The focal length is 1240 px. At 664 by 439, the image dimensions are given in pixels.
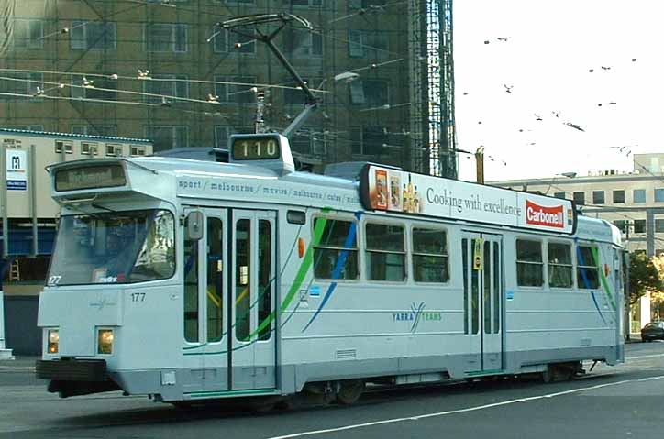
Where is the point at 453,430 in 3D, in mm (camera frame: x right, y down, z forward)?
(1294, 2247, 13203)

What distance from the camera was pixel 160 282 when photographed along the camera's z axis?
13602 mm

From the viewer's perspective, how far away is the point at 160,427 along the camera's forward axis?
13516 mm

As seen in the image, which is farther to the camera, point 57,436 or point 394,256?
point 394,256

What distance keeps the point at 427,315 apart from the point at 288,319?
3193 millimetres

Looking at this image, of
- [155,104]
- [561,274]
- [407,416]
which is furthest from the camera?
[155,104]

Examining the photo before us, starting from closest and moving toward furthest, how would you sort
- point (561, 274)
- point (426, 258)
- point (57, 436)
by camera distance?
1. point (57, 436)
2. point (426, 258)
3. point (561, 274)

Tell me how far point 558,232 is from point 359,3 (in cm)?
3537

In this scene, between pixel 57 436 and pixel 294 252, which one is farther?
pixel 294 252

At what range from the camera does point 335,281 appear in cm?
1585

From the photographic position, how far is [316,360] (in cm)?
1544

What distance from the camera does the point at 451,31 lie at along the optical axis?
190 feet

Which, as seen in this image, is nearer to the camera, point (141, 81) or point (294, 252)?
point (294, 252)

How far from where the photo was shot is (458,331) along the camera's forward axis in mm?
18297

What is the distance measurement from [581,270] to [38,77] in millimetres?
34023

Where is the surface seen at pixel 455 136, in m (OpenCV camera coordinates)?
(5.69, -3.85, 57.19)

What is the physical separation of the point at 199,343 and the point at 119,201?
185 centimetres

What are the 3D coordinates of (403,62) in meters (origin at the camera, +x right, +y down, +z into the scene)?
(3.24, -7.05, 55.72)

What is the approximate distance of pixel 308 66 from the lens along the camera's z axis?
54594 mm

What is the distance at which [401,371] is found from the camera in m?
17.0

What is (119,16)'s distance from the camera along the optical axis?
52.9m

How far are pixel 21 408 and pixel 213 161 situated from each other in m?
4.41

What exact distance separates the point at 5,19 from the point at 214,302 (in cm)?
4056
